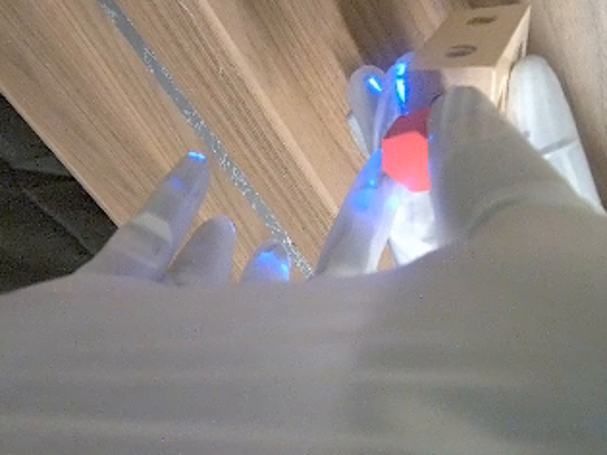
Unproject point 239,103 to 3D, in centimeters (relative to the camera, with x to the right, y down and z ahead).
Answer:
(-5.7, -9.9, 37.6)

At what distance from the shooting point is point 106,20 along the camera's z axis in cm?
38.1

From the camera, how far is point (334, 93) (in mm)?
336

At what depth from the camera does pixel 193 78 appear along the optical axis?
380mm

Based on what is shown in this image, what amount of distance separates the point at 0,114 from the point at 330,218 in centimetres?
42.9

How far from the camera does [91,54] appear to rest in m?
0.414

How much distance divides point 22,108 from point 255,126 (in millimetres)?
337

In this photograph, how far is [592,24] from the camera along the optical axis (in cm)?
25.3

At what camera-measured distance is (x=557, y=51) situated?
26.6 centimetres

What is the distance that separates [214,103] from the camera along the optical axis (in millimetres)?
387

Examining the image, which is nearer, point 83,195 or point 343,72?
point 343,72

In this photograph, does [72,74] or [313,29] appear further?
[72,74]

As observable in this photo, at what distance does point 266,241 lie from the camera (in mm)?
472

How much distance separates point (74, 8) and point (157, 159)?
14.7cm

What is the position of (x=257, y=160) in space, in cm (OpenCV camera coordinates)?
(-4.6, -5.8, 40.7)

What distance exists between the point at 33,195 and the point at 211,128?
0.924 ft

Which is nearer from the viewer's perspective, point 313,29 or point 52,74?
point 313,29

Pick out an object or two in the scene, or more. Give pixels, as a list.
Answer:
- red-headed screw (411,147)
